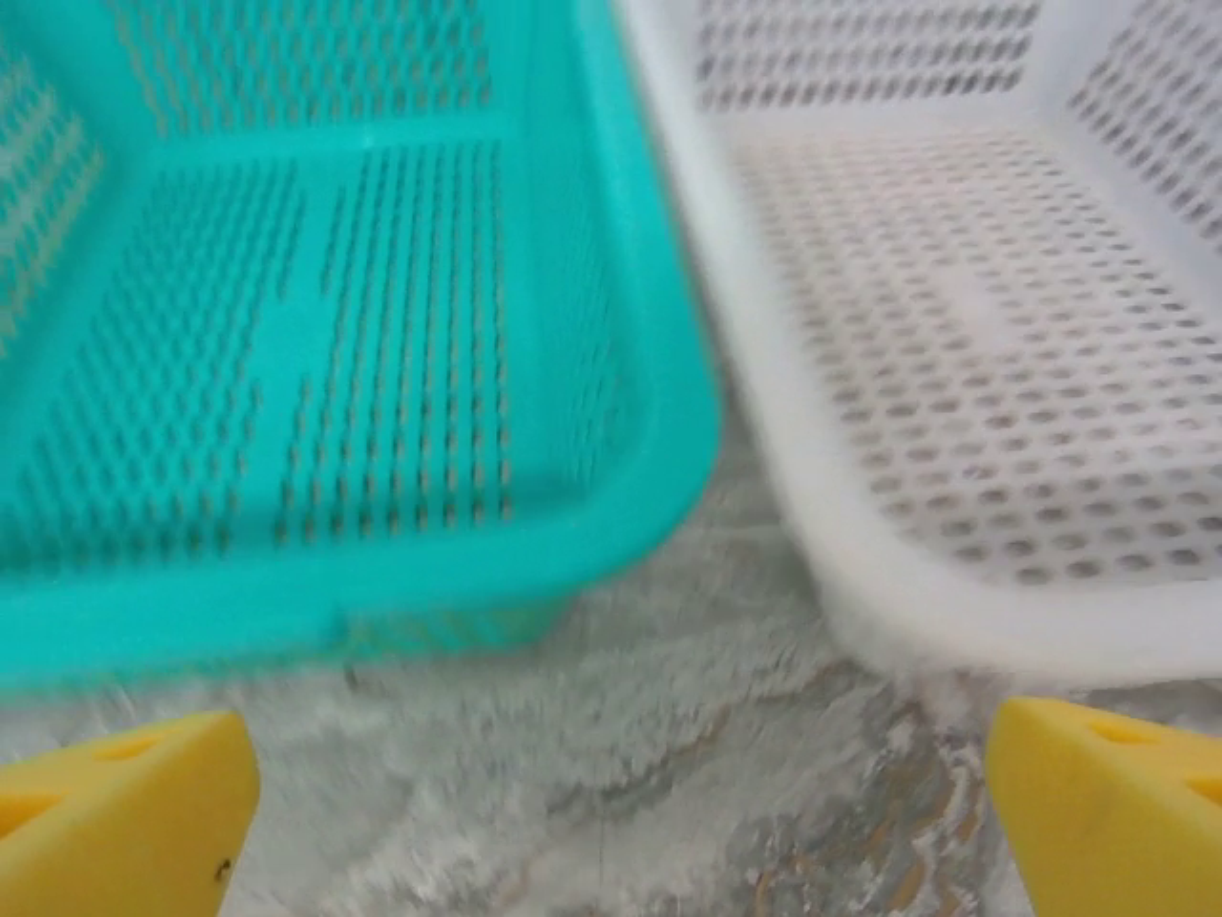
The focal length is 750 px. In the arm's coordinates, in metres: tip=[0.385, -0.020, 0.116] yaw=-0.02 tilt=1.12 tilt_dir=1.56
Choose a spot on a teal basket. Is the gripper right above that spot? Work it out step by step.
Teal basket: pixel (358, 381)
Where the gripper would land: (633, 891)
Gap right in the image: about -0.096 m
Gap up in the image: about 0.166 m
Image right, in the arm's axes = (cos(yaw), sin(yaw)) = (cos(-0.02), sin(-0.02)) = (1.000, -0.020)
Image up, in the arm's axes = (-sin(yaw), cos(yaw)) = (0.020, 1.000)
Move = gap right * image right + gap up * image up = -0.096 * (1.000, -0.020) + 0.166 * (0.020, 1.000) = (-0.093, 0.168) m
Goal = tip + move = (0.385, -0.020) + (-0.093, 0.168) = (0.292, 0.148) m
Distance to move = sqrt((-0.093)^2 + 0.168^2) = 0.192 m
Lined up (within 0.02 m)? 0.192 >= 0.02, so no
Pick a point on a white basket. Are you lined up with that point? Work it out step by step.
White basket: pixel (951, 201)
Where the gripper would land: (633, 891)
Gap right in the image: about 0.152 m
Gap up in the image: about 0.265 m
Image right, in the arm's axes = (cos(yaw), sin(yaw)) = (cos(-0.02), sin(-0.02)) = (1.000, -0.020)
Image up, in the arm's axes = (-sin(yaw), cos(yaw)) = (0.020, 1.000)
Move = gap right * image right + gap up * image up = 0.152 * (1.000, -0.020) + 0.265 * (0.020, 1.000) = (0.157, 0.262) m
Goal = tip + move = (0.385, -0.020) + (0.157, 0.262) = (0.542, 0.242) m
Distance to move = sqrt(0.157^2 + 0.262^2) = 0.305 m
Lined up (within 0.02 m)? 0.305 >= 0.02, so no
